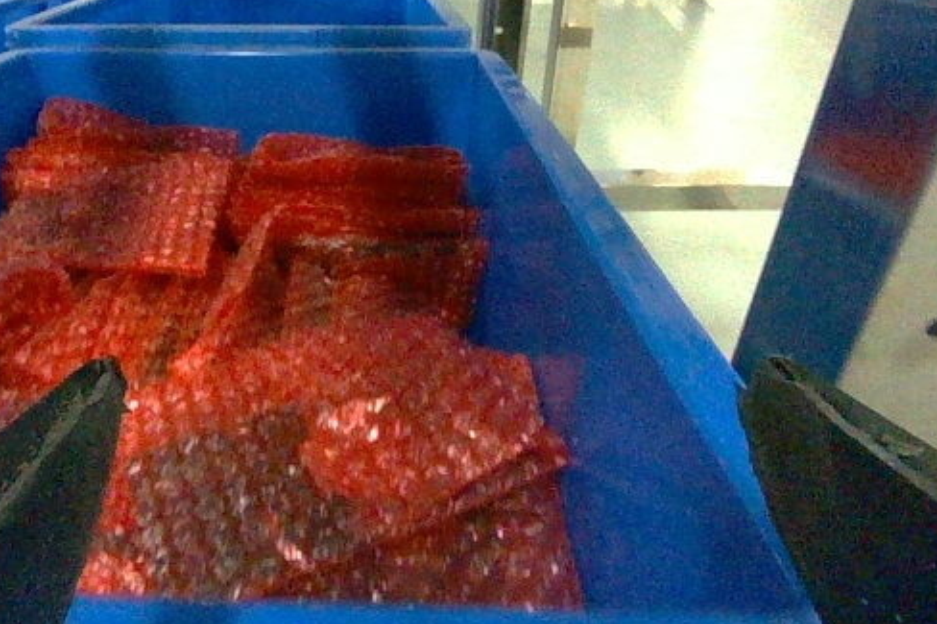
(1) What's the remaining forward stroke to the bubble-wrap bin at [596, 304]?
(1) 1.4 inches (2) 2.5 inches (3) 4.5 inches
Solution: (3)
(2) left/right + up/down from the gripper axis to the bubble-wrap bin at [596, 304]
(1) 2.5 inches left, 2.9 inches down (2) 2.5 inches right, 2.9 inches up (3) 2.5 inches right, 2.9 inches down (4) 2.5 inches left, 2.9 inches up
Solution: (3)
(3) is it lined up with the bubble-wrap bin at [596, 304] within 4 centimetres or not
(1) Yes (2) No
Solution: (2)
